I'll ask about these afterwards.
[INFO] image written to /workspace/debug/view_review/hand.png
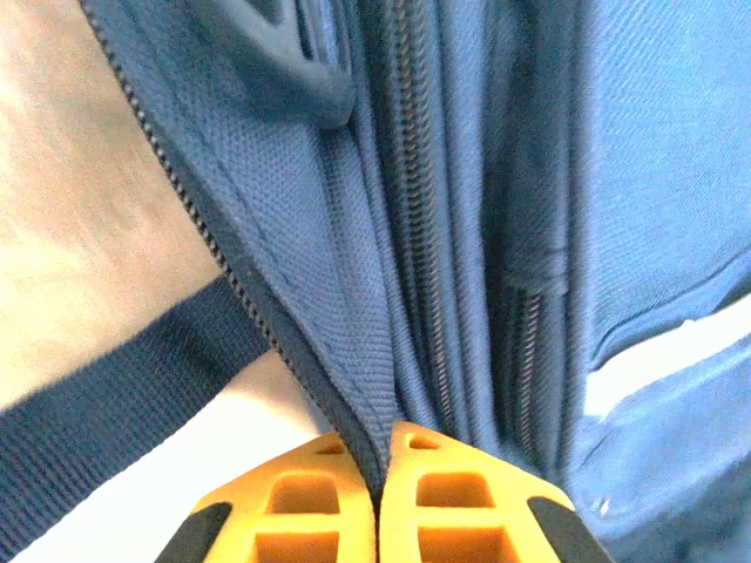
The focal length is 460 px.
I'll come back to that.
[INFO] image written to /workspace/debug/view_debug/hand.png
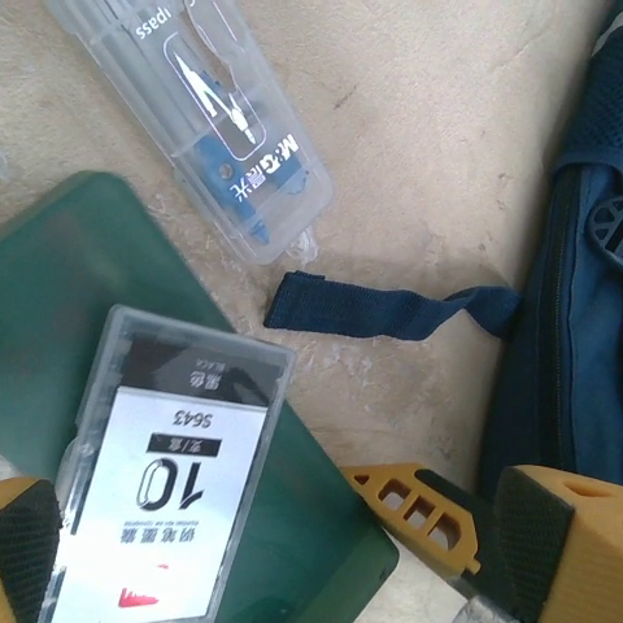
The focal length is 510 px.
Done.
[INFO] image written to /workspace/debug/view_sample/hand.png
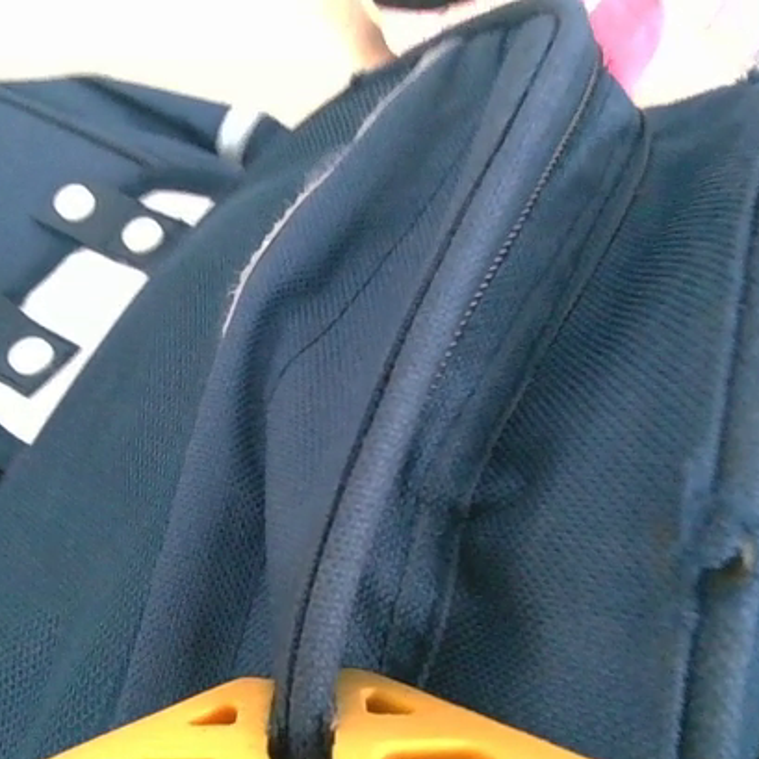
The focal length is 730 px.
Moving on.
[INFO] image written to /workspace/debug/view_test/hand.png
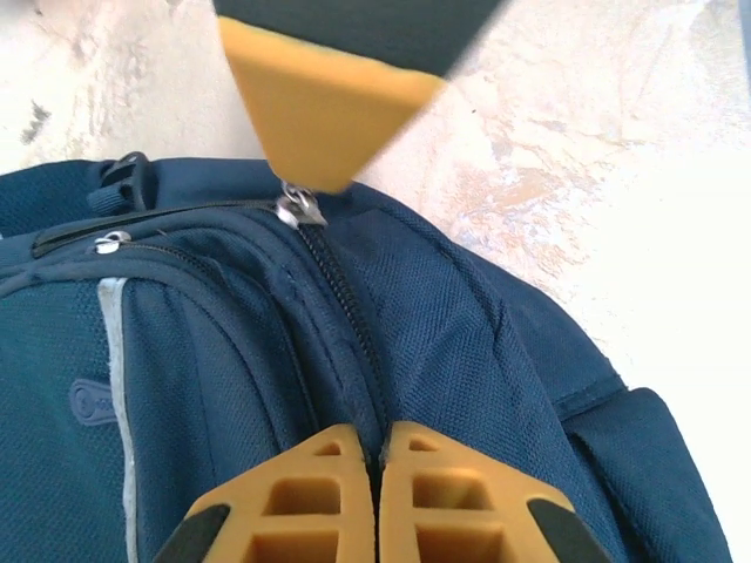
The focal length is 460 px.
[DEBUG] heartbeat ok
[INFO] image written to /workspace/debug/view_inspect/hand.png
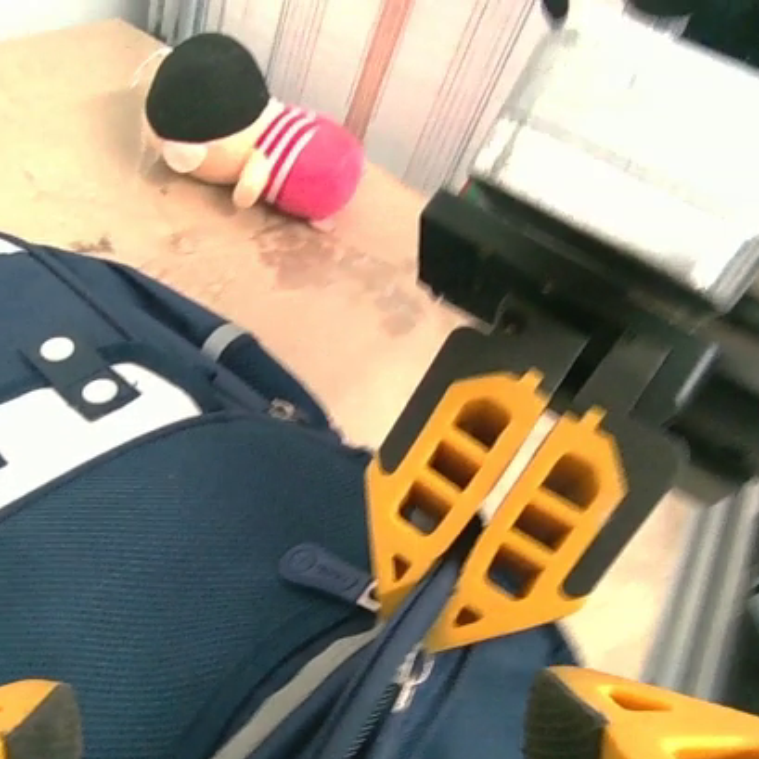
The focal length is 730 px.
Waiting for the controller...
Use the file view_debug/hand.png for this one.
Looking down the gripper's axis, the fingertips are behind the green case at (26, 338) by 0.04 m.
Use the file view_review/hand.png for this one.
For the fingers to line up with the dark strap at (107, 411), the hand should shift 0.05 m left.
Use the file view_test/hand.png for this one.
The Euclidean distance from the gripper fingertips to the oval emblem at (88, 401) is 0.09 m.
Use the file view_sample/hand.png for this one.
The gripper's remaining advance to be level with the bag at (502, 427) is 0.03 m.
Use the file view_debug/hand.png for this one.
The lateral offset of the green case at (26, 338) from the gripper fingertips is 0.06 m left.
